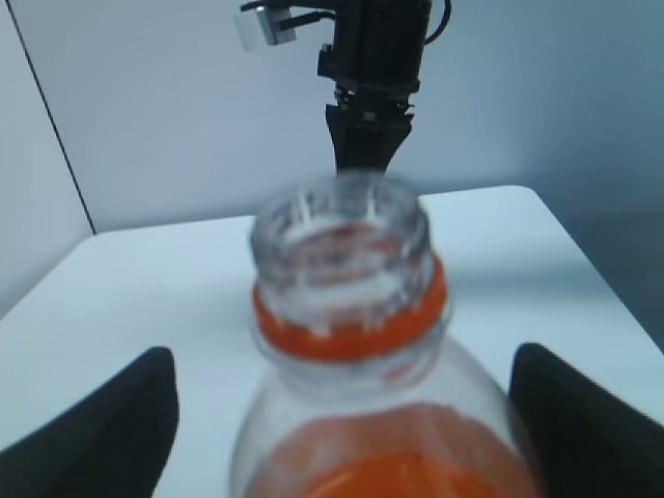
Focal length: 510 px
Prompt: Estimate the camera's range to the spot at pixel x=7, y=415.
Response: 39.3 centimeters

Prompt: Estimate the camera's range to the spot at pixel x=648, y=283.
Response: 70.1 centimeters

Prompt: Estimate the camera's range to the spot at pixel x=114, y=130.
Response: 64.6 centimeters

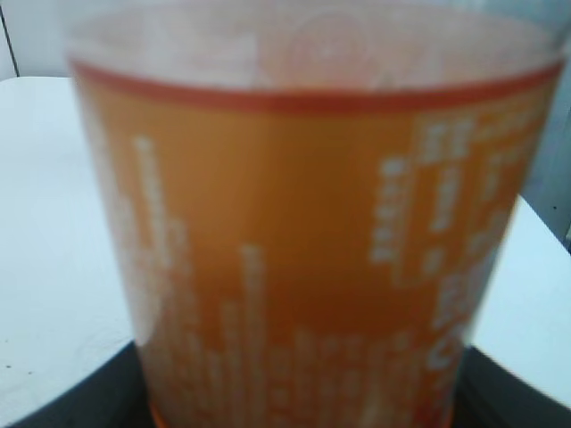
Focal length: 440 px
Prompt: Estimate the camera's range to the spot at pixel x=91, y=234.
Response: 30.7 centimeters

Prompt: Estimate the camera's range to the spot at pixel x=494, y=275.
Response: 28.1 centimeters

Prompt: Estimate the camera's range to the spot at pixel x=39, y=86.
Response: 58.2 centimeters

